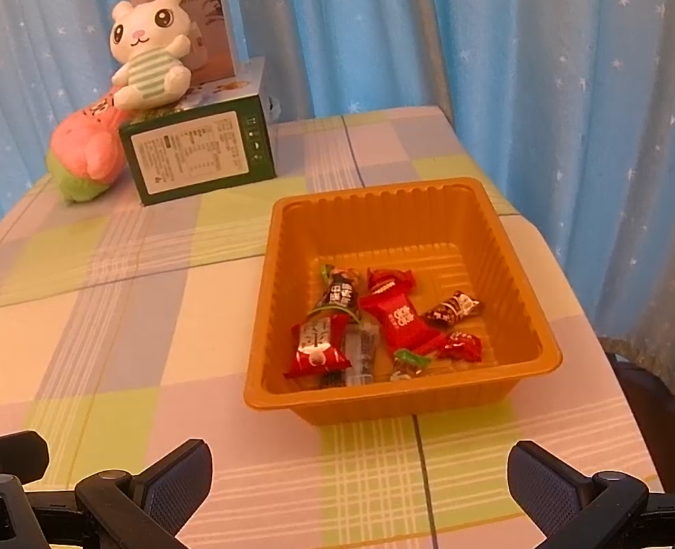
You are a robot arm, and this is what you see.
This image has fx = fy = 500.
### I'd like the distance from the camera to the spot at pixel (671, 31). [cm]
72.3

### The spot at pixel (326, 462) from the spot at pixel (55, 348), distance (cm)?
33.8

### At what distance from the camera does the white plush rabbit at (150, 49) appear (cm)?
62.8

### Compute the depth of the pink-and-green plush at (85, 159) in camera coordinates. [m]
0.708

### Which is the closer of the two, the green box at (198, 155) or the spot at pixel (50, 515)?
spot at pixel (50, 515)

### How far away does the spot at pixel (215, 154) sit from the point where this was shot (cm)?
68.5

